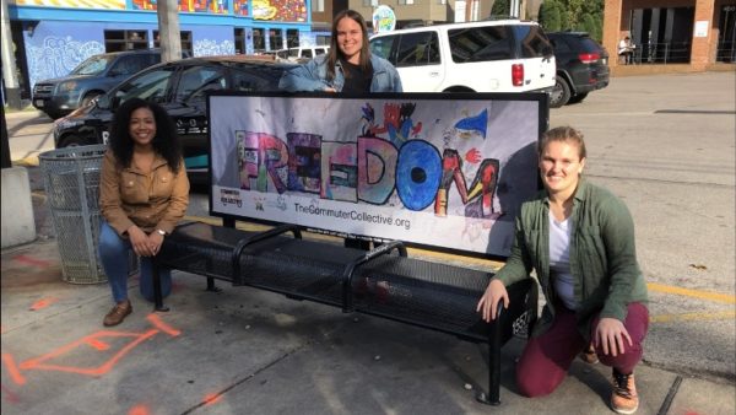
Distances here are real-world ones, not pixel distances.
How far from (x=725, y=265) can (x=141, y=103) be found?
4299 mm

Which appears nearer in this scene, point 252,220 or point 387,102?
point 387,102

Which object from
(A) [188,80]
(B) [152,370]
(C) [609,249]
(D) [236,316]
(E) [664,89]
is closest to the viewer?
(C) [609,249]

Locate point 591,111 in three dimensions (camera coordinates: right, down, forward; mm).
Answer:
(5205, -2239, 15531)

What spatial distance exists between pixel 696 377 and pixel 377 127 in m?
2.15

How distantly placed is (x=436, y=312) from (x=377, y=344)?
66 centimetres

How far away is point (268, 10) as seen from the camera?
114 ft

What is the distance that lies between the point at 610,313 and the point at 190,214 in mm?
5128

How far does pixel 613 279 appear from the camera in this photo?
9.41 feet

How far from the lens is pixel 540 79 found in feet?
42.2

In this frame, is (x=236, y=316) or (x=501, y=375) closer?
(x=501, y=375)

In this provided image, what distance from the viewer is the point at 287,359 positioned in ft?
11.8

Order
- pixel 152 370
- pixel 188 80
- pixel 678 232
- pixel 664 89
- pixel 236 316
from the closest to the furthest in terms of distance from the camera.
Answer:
pixel 152 370 < pixel 236 316 < pixel 678 232 < pixel 188 80 < pixel 664 89

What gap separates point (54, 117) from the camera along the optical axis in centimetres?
1673

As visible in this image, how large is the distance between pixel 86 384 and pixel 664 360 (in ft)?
9.65

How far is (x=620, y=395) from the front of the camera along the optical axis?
2.98m

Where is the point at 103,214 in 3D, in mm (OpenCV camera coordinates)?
(-1584, 40, 4004)

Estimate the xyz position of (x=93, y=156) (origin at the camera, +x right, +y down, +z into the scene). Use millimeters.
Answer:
(-1911, -355, 4656)

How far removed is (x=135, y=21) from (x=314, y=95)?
984 inches

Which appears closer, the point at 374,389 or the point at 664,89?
the point at 374,389

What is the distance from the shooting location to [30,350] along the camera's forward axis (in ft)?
12.1

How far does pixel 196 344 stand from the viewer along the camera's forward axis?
3.79 meters

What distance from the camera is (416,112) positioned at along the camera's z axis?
3.79 meters
